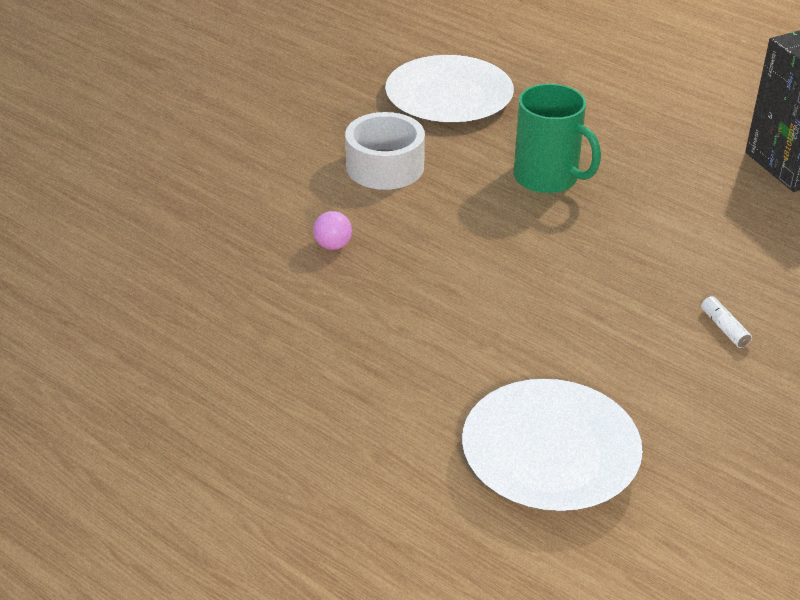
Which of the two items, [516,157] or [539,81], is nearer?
[516,157]

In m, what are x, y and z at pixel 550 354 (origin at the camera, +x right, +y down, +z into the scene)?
(0.153, 0.056, 1.312)

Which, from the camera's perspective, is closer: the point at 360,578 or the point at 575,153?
the point at 360,578

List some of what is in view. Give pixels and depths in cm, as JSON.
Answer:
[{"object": "battery", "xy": [726, 322], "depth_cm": 132.6}, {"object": "plate", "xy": [449, 88], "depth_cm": 169.7}]

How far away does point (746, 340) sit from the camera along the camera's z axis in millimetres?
1314

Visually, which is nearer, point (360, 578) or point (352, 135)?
point (360, 578)

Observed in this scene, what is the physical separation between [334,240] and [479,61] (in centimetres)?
44.1

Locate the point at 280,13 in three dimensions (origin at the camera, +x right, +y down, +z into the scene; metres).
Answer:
(-0.172, -0.413, 1.859)

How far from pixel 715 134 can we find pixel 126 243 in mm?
741

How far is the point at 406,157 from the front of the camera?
1.509m

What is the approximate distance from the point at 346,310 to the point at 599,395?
0.289 meters

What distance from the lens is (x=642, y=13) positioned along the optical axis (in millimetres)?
1864

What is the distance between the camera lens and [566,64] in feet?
5.751

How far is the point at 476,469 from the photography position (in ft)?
3.821

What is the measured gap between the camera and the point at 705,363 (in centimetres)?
130.3

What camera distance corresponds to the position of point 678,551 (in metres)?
1.121

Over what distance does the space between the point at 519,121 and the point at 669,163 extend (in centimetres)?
21.0

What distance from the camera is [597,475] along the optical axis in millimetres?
1181
